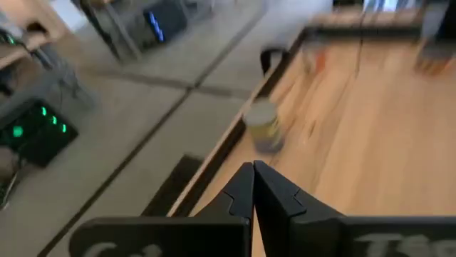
**Question:** Sideways, where's the yellow-labelled can at <263, 126> compared to the fingertips? Report lengths in mm.
**Answer:** Right: 50 mm

**Question:** How far is the yellow-labelled can at <263, 126> beyond where the jaws currently end, along the gripper axis? Report lengths in mm.
**Answer:** About 311 mm

